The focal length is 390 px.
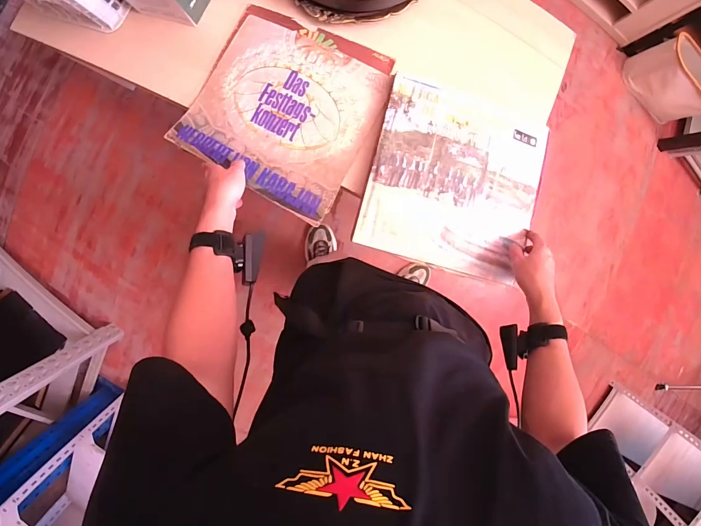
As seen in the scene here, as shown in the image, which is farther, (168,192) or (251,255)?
(168,192)

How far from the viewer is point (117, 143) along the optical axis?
1.370m

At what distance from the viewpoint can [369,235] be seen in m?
0.654

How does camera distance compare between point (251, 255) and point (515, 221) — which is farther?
point (515, 221)

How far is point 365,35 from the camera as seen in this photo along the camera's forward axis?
621mm

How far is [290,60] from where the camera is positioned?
63.4 centimetres

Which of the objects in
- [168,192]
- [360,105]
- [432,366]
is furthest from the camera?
[168,192]

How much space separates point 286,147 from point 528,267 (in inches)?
17.96

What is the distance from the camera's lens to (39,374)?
88.0 centimetres

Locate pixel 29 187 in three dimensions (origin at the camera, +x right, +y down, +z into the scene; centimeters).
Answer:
(-154.1, -33.7, 136.6)

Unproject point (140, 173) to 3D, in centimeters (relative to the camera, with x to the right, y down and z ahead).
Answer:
(-86.7, -36.3, 140.3)

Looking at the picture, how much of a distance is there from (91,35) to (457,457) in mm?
958

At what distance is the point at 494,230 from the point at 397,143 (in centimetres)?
22.9

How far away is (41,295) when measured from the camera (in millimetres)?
1304

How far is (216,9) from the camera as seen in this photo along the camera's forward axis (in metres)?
0.611

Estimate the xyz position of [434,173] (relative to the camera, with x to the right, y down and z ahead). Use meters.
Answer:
(0.145, -0.151, 0.641)

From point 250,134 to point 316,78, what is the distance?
0.520 feet

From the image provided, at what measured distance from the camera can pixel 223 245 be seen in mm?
476

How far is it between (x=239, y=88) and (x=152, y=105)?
996 millimetres

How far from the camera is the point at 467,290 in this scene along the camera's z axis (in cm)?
150.7

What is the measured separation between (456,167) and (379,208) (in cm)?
15.3

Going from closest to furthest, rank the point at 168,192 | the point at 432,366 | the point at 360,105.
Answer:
the point at 432,366 → the point at 360,105 → the point at 168,192
